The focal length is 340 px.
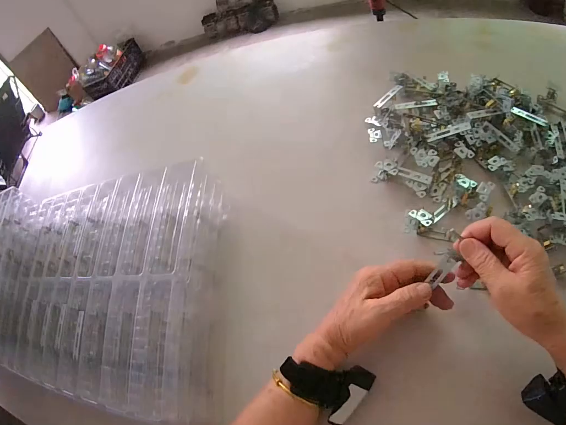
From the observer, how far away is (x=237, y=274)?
1.594ft

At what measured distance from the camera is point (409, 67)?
56.7 centimetres

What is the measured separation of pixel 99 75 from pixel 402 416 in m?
3.09

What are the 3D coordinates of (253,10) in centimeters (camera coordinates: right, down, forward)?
(-27.0, -146.6, 216.8)

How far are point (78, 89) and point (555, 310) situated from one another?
3373 mm

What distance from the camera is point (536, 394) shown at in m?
0.23

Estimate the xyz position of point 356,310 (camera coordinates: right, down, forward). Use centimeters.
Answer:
(6.9, 9.4, 31.0)

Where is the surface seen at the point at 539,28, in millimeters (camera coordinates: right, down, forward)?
(579, -463, 547)

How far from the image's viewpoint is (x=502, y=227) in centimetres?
26.4

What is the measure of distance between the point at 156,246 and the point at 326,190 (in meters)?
0.26

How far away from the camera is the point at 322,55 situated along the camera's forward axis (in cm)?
64.9

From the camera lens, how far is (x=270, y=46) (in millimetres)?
722

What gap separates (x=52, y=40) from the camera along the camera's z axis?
2.63 m

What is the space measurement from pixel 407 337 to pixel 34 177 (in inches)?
42.61

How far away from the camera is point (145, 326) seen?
39.4 centimetres

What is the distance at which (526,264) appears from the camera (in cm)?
24.0

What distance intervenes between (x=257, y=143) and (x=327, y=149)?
0.415ft
